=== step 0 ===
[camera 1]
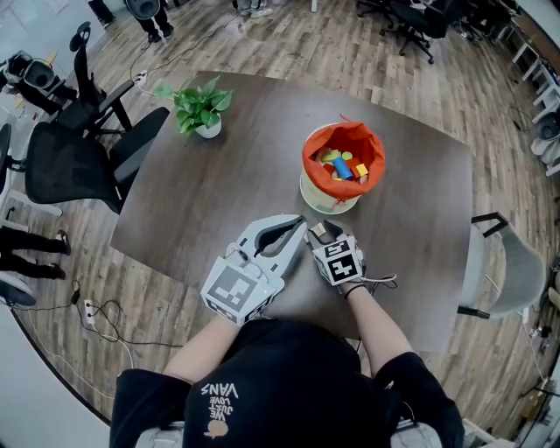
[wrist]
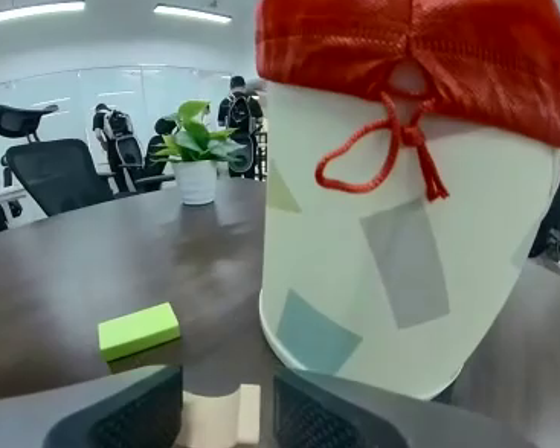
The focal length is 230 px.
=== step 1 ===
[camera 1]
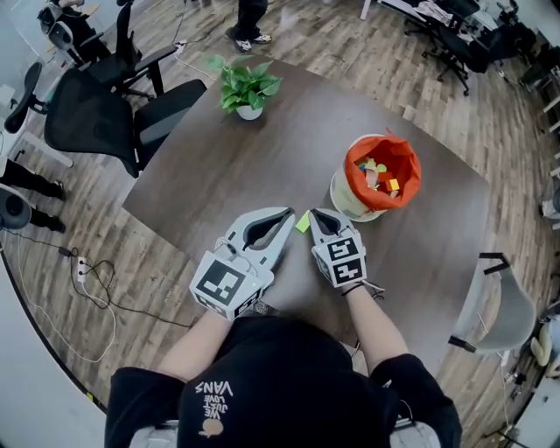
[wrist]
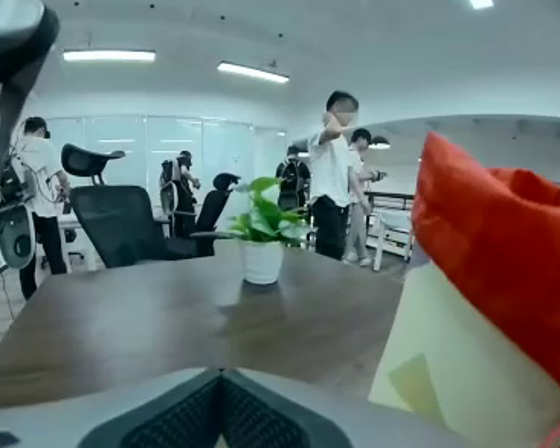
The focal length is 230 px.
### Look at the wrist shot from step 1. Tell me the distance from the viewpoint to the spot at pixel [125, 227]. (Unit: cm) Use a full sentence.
The distance between the lens and the spot at pixel [125, 227] is 90.3 cm.

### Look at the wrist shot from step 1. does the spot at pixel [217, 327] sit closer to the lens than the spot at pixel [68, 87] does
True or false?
true

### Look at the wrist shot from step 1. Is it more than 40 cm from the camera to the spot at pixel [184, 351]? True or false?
false

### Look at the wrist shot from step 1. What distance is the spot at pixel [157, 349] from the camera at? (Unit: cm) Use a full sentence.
The spot at pixel [157, 349] has a depth from the camera of 23.5 cm.

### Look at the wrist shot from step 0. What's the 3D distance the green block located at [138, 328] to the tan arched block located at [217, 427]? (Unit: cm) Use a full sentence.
From the green block located at [138, 328] to the tan arched block located at [217, 427] it is 9.5 cm.

